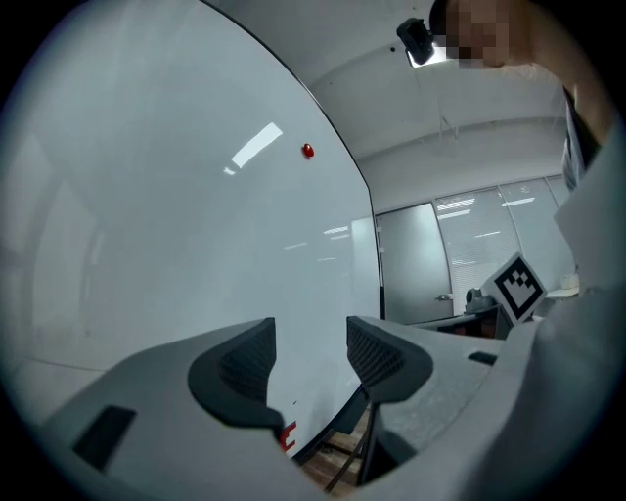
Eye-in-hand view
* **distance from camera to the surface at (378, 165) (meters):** 2.422
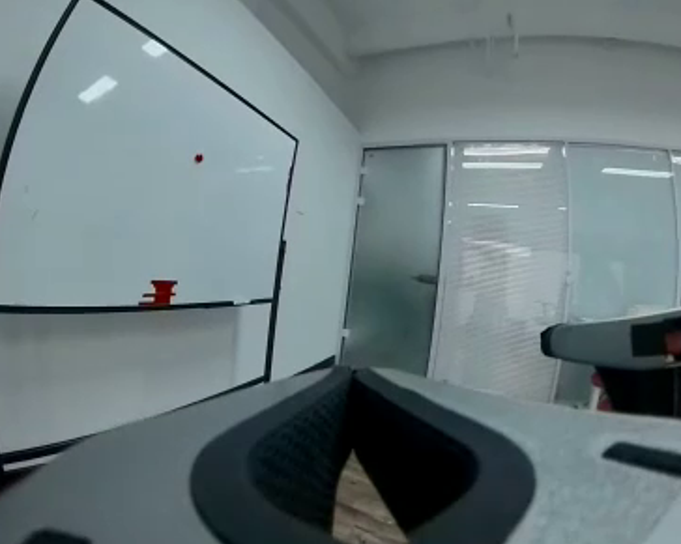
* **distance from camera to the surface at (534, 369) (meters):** 2.092
